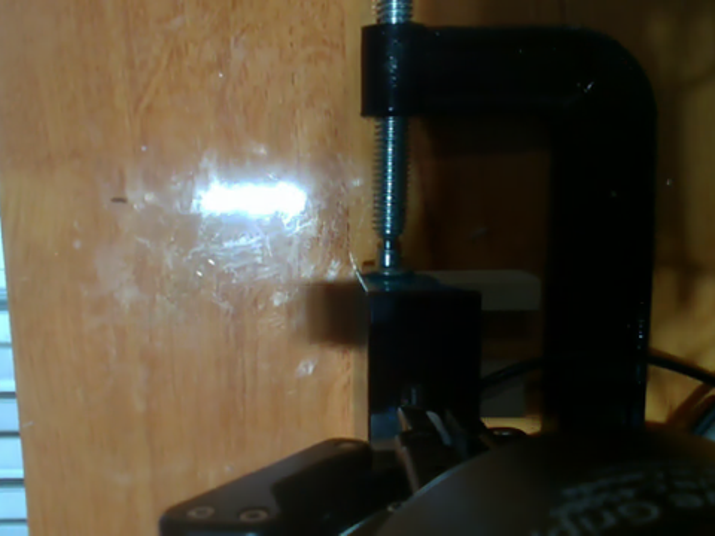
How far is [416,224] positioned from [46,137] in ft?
0.591

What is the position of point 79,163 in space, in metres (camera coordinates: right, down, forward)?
(-0.131, -0.050, 0.313)

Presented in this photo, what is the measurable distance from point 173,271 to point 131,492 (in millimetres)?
116

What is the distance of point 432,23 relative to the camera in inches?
12.51

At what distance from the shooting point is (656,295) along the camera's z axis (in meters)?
0.342

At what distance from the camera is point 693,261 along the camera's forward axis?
0.341 m

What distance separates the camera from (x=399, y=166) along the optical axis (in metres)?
0.304

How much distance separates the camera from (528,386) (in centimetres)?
34.1

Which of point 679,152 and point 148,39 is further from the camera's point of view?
point 679,152

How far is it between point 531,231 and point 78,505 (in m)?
0.265

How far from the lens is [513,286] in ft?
1.027

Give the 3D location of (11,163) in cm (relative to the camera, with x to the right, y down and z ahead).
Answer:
(-16.3, -5.0, 31.1)

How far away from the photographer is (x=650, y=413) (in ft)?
1.154

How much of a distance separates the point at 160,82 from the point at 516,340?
8.36 inches

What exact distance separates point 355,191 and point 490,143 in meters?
0.069

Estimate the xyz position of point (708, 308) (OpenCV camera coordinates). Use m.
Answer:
(0.173, 0.020, 0.345)

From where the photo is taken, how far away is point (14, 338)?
32.2 centimetres

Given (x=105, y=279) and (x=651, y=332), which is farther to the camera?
(x=651, y=332)

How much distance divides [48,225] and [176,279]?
6.5cm

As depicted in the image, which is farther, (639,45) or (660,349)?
(660,349)

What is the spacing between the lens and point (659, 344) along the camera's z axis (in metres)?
0.346
